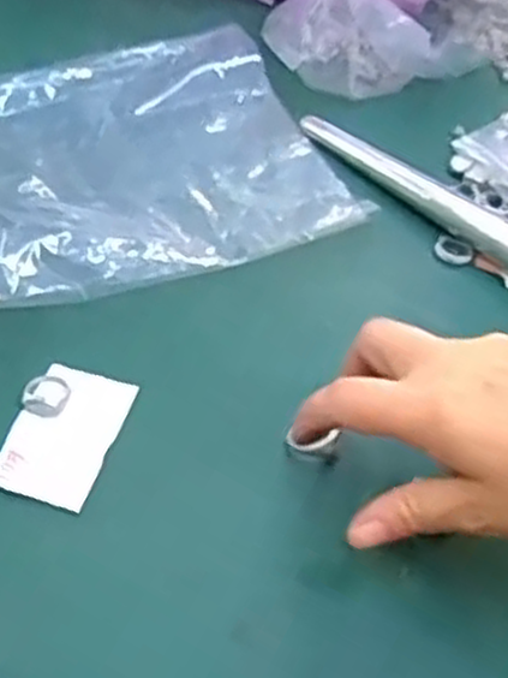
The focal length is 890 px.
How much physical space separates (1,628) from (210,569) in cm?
9.2

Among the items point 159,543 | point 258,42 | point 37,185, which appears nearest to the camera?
point 159,543

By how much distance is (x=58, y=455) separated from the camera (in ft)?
1.330

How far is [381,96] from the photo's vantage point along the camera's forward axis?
2.035 feet

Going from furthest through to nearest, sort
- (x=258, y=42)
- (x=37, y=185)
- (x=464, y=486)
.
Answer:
1. (x=258, y=42)
2. (x=37, y=185)
3. (x=464, y=486)

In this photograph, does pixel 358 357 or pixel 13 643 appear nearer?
pixel 13 643

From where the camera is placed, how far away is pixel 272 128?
1.950ft

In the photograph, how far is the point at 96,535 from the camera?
1.241ft

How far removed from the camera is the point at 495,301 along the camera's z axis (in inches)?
19.72

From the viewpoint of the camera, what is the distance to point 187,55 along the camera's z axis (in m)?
0.630

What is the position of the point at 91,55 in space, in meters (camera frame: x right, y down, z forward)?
(-0.116, -0.197, 0.646)

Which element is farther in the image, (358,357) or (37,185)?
(37,185)

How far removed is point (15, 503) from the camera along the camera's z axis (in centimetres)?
38.6

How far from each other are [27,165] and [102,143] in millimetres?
52

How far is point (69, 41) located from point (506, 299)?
0.372 metres

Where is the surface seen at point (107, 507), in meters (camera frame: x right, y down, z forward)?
(-0.066, 0.076, 0.389)

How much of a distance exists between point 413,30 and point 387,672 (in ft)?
1.366

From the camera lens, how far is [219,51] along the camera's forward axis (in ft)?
2.067

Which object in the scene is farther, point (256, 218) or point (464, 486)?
point (256, 218)

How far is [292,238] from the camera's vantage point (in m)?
0.522

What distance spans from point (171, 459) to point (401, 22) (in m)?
0.349

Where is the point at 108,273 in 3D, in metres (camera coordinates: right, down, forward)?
(-0.079, -0.035, 0.482)

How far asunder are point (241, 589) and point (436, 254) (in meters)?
0.240
